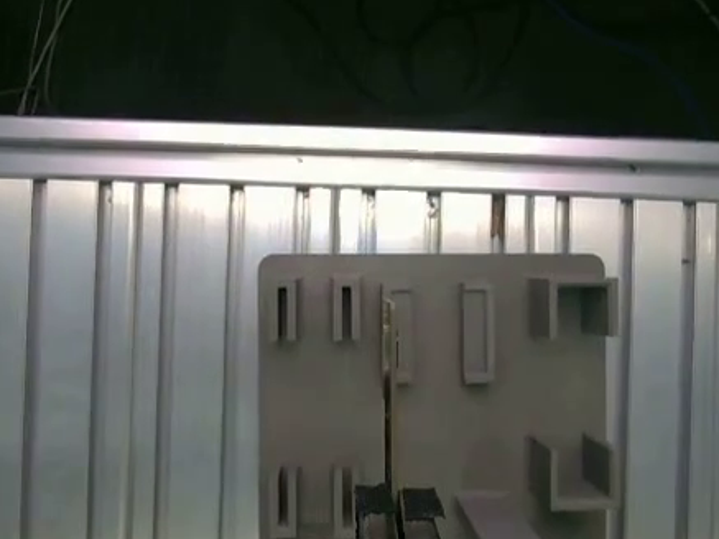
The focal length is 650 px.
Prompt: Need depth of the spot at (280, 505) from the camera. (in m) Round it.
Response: 0.37 metres

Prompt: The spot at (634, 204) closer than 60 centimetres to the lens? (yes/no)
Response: Yes

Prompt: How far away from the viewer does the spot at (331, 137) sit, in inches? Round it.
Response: 16 inches

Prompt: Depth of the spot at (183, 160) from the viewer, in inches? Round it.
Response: 16 inches

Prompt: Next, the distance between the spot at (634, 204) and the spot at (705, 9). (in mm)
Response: 1101 millimetres

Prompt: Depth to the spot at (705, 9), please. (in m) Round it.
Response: 1.26 metres

